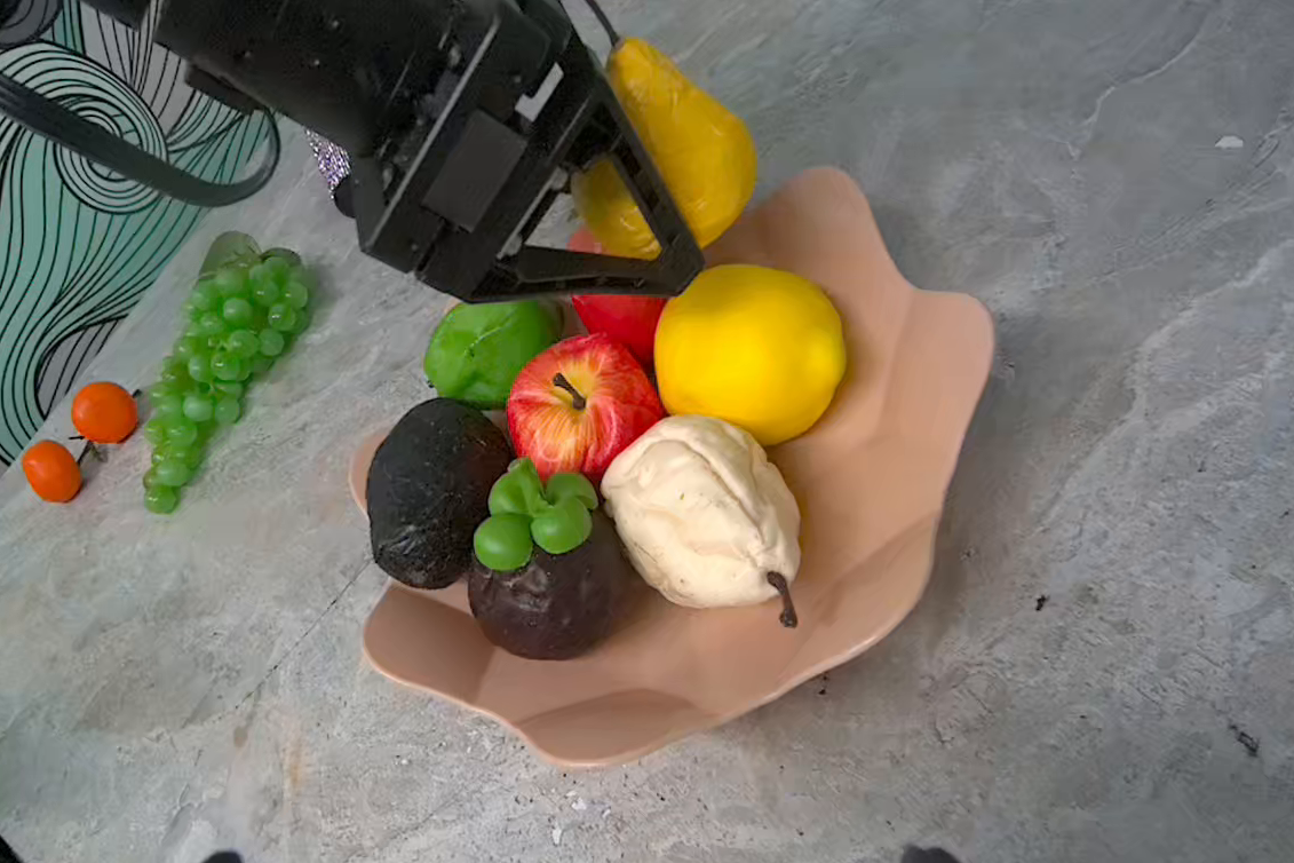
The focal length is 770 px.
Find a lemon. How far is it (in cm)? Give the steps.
Pixel: (747, 350)
Edges: (660, 318), (840, 380)
Apparent size = √((840 − 660)² + (380 − 318)²) = 190 px
Actual size ≈ 7.2 cm
Distance = focal length × actual size ÷ apparent size = 770 × 7.2 ÷ 190 = 29.2 cm
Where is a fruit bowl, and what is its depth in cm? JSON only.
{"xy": [687, 670], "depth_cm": 26.8}
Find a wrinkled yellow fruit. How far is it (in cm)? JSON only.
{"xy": [701, 150], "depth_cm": 23.5}
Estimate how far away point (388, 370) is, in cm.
49.2
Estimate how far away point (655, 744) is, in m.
0.221
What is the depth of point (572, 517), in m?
0.265
